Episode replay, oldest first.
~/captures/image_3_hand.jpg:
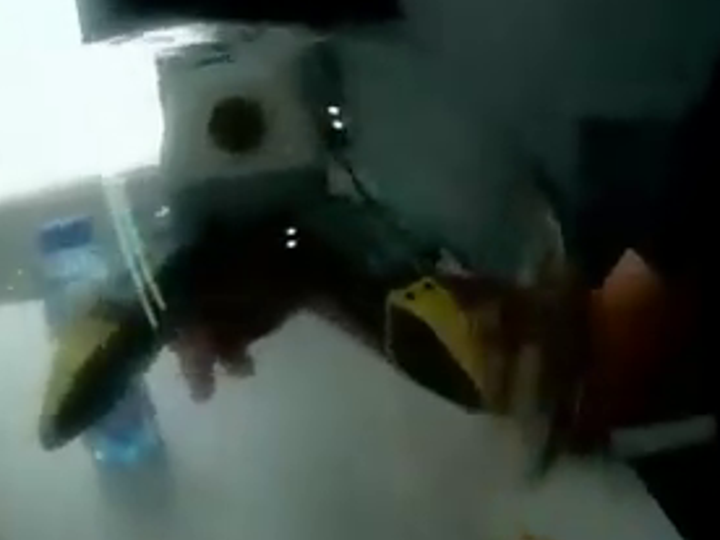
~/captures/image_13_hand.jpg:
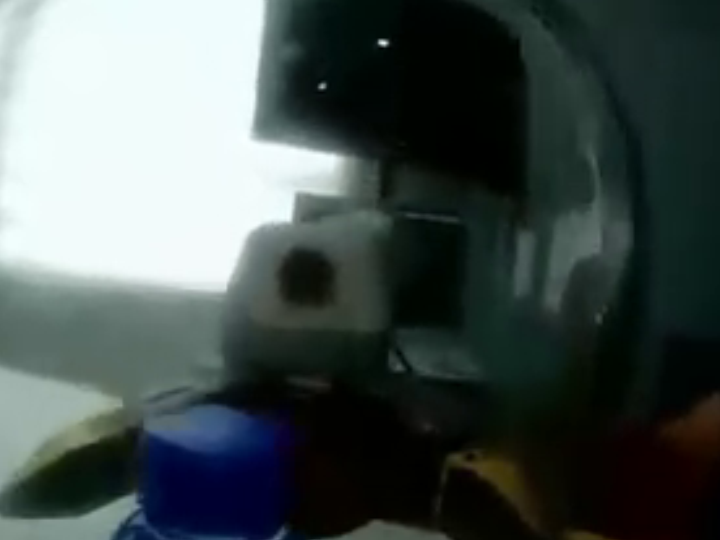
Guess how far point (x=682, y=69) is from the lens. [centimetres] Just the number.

119.5

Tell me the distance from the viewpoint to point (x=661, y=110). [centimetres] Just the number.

120.0

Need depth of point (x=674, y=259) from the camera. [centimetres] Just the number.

117.7

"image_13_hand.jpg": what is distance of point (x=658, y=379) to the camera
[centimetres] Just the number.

116.6

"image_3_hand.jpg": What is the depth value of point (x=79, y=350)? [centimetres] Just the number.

19.3

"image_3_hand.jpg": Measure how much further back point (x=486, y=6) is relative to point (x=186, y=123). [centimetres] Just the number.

91.5

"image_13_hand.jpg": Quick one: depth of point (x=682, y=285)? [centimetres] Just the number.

117.2

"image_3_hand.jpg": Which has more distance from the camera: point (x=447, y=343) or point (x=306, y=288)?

point (x=306, y=288)

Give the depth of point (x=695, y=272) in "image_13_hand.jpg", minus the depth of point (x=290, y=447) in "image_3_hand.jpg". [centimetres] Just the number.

72.3

